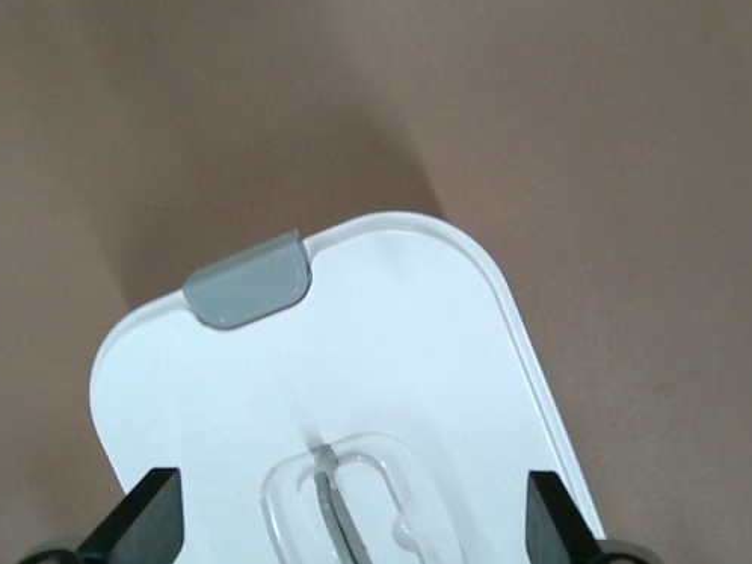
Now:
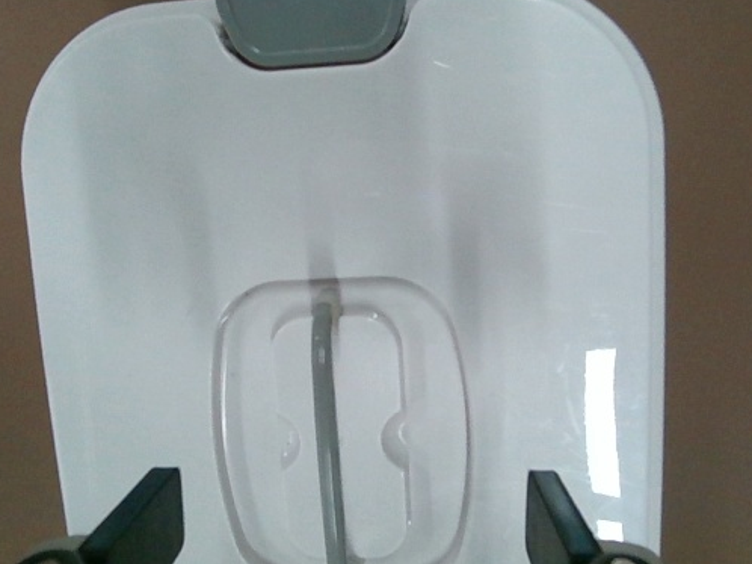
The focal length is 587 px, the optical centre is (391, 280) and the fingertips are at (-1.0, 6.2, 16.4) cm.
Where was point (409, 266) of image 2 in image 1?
[370, 422]
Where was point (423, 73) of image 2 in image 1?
[335, 300]
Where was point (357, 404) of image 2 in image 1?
[368, 518]
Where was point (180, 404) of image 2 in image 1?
[253, 552]
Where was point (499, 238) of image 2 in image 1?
[421, 387]
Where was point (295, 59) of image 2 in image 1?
[249, 316]
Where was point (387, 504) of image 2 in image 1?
out of view
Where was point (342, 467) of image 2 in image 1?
[372, 562]
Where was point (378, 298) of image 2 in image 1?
[359, 445]
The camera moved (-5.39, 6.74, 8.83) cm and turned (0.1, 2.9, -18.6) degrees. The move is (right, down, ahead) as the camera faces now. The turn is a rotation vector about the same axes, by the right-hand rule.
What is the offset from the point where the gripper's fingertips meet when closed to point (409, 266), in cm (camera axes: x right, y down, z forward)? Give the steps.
Same point in image 1: (370, 422)
Lens distortion: small
Without the rotation = (370, 422) rotated by (-0.1, -2.9, 18.6) degrees = (296, 405)
Disparity in y = 405 - 266 = 139 px
Pixels from centre = 405 - 280 = 125 px
Depth = (focal length * move down - pixels from centre * move ahead) / disparity = (587 * 6.74 - 125 * 8.83) / 139 = (3956.38 - 1103.75) / 139 = 2852.63 / 139 = 20.5 cm
Right of the camera = (x - centre x) * depth / focal length = (409 - 391) * 20.5 / 587 = 0.6 cm
Down from the camera = (y - centre y) * depth / focal length = (266 - 280) * 20.5 / 587 = -0.5 cm
From the fingertips = (right, down, depth) - fingertips = (0.6, -0.5, 20.5) - (-1.0, 6.2, 16.4) = (1.6, -6.7, 4.1) cm
Would the fingertips close on that exact spot? no
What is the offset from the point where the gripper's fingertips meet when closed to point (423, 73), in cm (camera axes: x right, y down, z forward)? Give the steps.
Same point in image 1: (335, 300)
Lens distortion: small
Without the rotation = (335, 300) rotated by (-0.1, -2.9, 18.6) degrees = (302, 277)
Disparity in y = 277 - 73 = 204 px
Pixels from centre = 277 - 280 = -3 px
Depth = (focal length * move down - pixels from centre * move ahead) / disparity = (587 * 6.74 - (-3) * 8.83) / 204 = (3956.38 - (-26.49)) / 204 = 3982.87 / 204 = 19.5 cm
Right of the camera = (x - centre x) * depth / focal length = (423 - 391) * 19.5 / 587 = 1.1 cm
Down from the camera = (y - centre y) * depth / focal length = (73 - 280) * 19.5 / 587 = -6.9 cm
From the fingertips = (right, down, depth) - fingertips = (1.1, -6.9, 19.5) - (-1.0, 6.2, 16.4) = (2.1, -13.1, 3.1) cm
Would the fingertips close on that exact spot? no
